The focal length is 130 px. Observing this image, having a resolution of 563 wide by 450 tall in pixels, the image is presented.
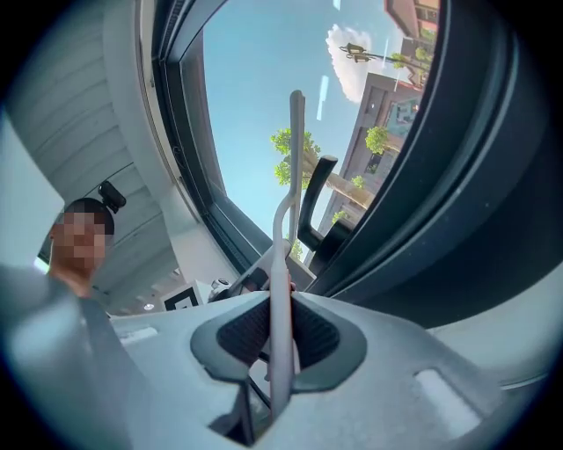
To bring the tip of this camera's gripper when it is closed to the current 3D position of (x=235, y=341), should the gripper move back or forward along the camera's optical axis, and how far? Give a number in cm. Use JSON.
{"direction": "back", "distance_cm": 4.8}

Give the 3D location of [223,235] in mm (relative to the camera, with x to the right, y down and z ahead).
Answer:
(-293, 42, 606)

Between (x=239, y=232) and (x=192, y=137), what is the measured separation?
0.490 m

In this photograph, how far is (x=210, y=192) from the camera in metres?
0.704

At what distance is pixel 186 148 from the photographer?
434 mm

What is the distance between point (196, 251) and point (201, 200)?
0.881 feet

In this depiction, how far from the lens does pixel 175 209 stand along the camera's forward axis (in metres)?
0.772

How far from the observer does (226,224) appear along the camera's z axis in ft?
2.077

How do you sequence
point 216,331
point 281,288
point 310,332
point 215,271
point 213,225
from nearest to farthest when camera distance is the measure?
1. point 216,331
2. point 310,332
3. point 281,288
4. point 215,271
5. point 213,225

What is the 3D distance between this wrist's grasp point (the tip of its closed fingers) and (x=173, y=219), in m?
0.943

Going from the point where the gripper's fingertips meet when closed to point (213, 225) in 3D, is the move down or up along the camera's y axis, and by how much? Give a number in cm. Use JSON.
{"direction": "up", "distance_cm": 5.8}

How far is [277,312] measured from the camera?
0.276ft

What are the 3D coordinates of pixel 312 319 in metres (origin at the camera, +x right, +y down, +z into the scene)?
(0.018, 0.057, 0.071)

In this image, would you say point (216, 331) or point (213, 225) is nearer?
point (216, 331)

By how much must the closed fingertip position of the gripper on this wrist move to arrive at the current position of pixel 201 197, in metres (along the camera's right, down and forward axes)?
(-0.426, -0.207, 0.522)

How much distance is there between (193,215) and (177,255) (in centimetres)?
23.2

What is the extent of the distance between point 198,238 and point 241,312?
2.400 feet

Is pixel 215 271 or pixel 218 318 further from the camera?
pixel 215 271

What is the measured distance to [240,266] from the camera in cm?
53.9

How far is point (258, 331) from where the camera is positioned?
78 mm

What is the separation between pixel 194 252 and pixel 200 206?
255 millimetres

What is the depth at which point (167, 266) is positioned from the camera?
1.533 m

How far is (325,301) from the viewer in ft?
0.263

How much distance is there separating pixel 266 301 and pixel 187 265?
65.9 cm

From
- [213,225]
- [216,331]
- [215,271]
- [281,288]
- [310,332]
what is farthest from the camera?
[213,225]

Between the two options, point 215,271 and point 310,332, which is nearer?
point 310,332

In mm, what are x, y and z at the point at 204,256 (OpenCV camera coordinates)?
(-391, 148, 591)
